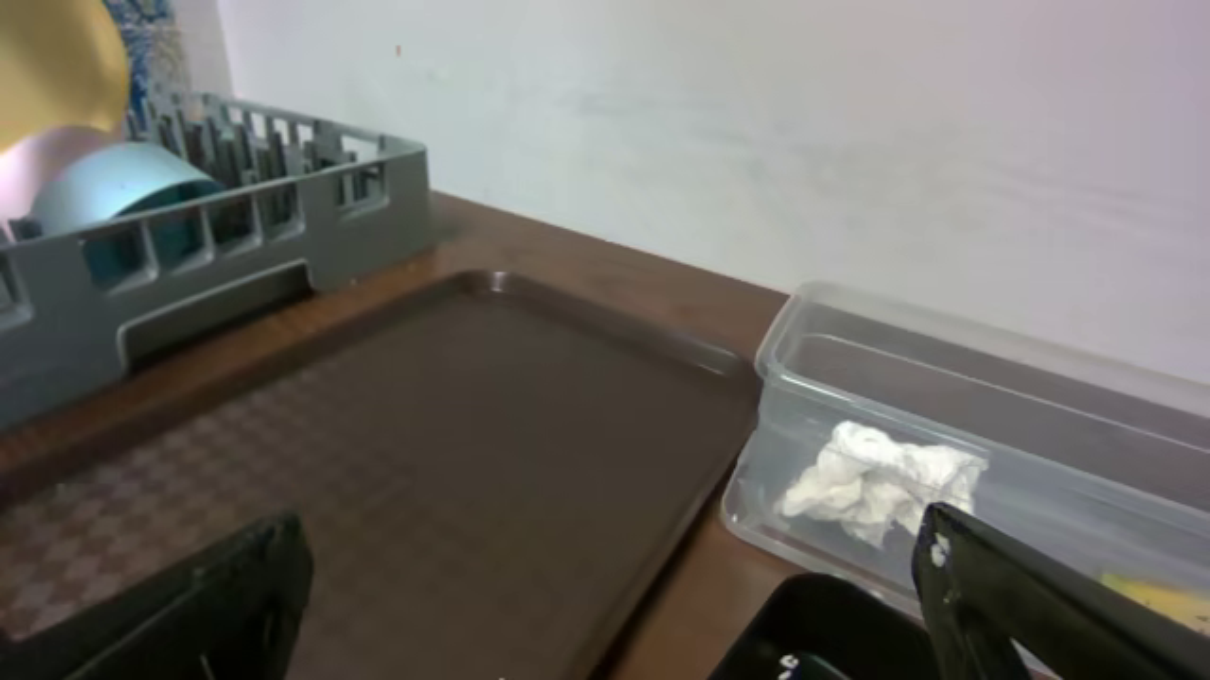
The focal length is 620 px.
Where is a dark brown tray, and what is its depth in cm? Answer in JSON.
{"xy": [494, 441], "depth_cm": 37.5}
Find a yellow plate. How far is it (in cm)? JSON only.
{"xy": [65, 68], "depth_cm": 48.2}
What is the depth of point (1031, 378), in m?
0.339
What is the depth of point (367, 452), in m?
0.357
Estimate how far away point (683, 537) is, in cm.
32.1
